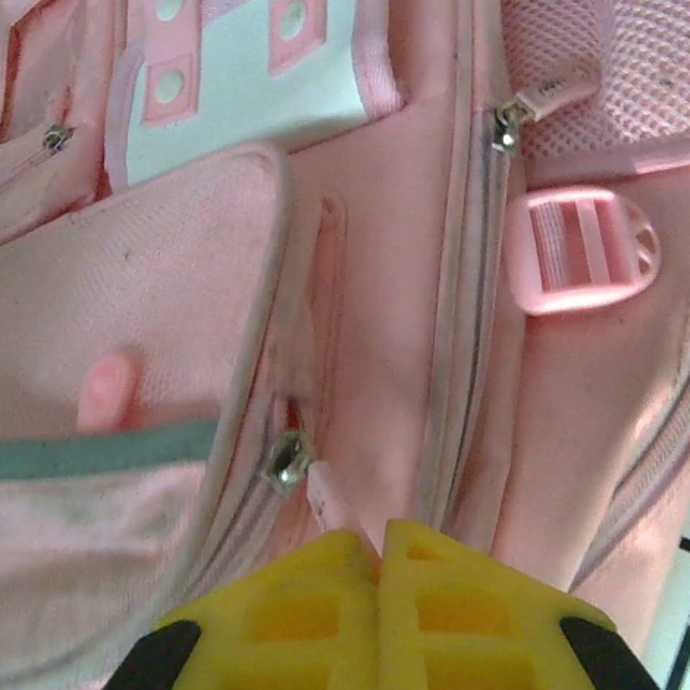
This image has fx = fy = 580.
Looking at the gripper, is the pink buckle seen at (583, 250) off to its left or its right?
right
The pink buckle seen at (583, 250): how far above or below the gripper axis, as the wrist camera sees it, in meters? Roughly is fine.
0.03 up
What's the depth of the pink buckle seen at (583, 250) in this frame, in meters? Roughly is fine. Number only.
0.15
